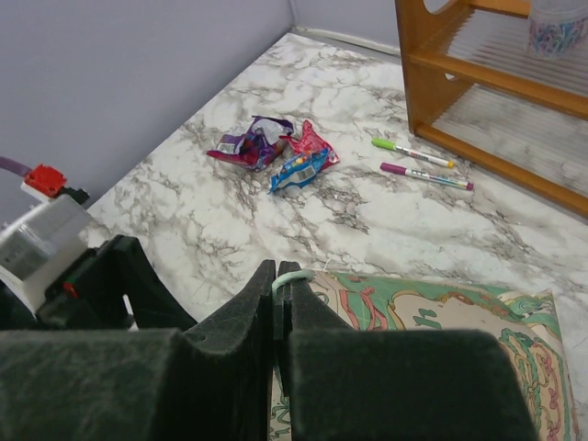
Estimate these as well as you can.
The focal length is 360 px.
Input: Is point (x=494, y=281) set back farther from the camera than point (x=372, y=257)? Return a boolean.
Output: false
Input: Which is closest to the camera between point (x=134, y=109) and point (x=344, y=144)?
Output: The nearer one is point (x=344, y=144).
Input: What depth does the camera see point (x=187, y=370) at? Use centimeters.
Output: Somewhere near 3.3 cm.
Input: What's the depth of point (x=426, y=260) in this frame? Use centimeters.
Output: It's 48.5 cm away.
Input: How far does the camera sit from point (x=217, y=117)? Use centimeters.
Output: Somewhere near 81.8 cm.
